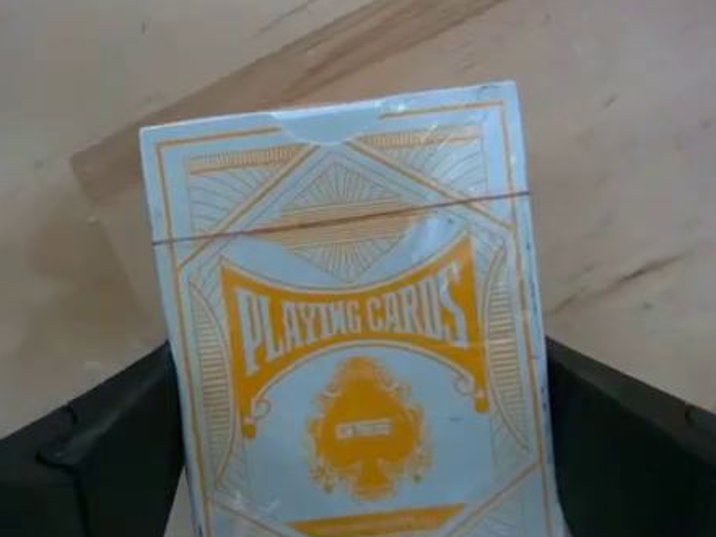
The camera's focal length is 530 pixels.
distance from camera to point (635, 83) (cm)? Close to 10.0 centimetres.
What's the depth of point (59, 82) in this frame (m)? Somewhere near 0.096 metres.
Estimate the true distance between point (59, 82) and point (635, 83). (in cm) Straight line: 10.8 centimetres.
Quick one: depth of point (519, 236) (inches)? Roughly 3.4 inches.
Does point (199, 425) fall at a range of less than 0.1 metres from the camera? Yes
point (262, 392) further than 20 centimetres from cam No
